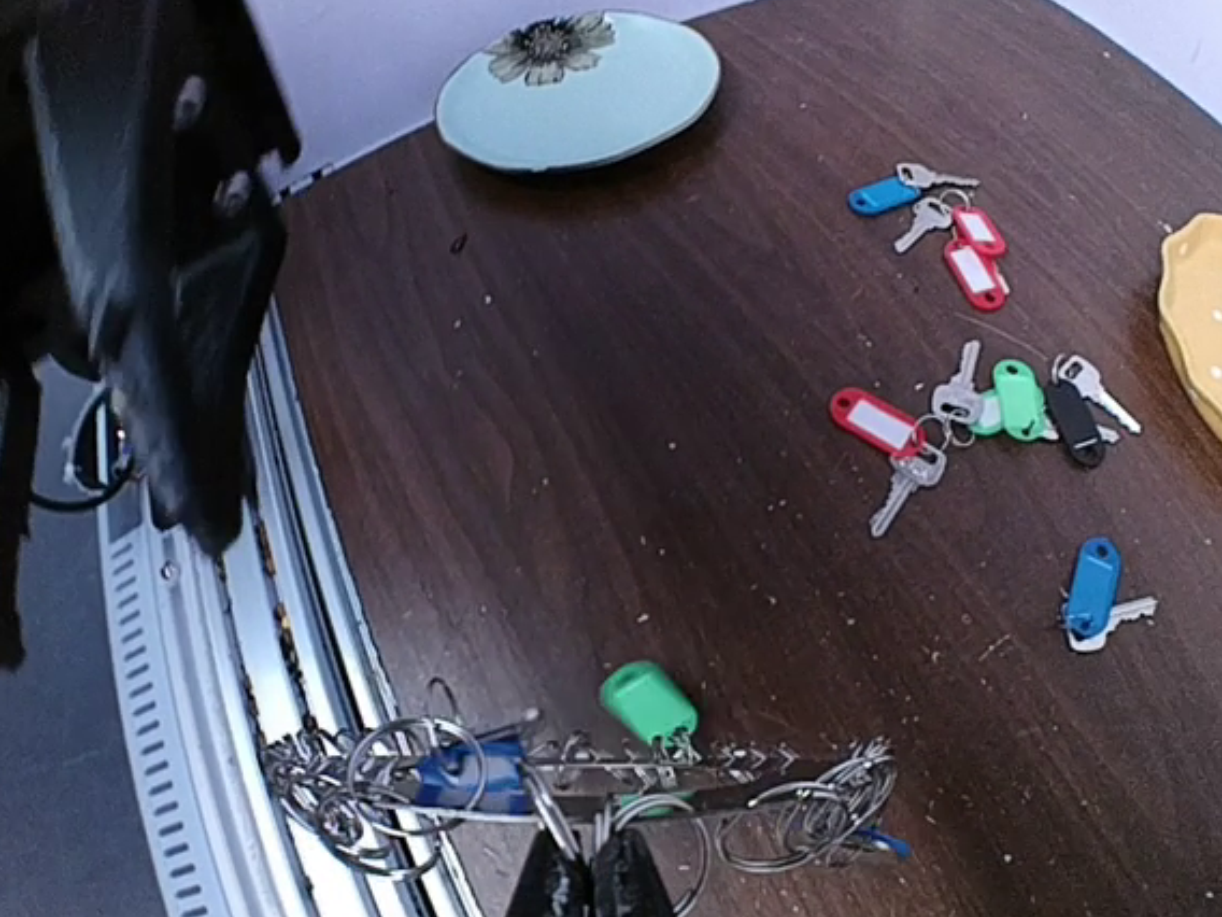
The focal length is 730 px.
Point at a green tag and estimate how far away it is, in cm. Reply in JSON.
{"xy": [640, 694], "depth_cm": 27.7}
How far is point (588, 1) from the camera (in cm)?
52.5
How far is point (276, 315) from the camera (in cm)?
43.6
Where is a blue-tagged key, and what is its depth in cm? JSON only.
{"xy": [887, 194], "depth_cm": 38.5}
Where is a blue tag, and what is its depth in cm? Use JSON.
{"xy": [1098, 560], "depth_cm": 26.9}
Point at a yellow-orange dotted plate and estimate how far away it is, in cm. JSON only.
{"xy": [1208, 295], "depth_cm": 30.7}
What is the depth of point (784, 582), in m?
0.301
